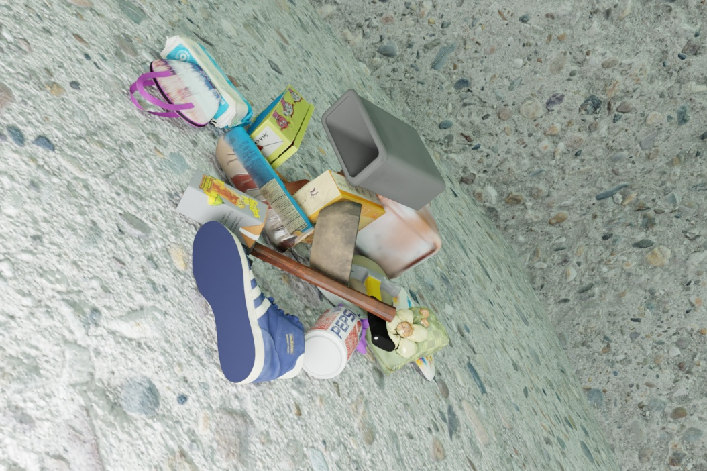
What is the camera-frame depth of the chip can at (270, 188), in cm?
108.9
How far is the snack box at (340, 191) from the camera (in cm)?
120.9
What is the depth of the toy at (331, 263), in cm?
120.3
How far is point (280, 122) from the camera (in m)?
1.18
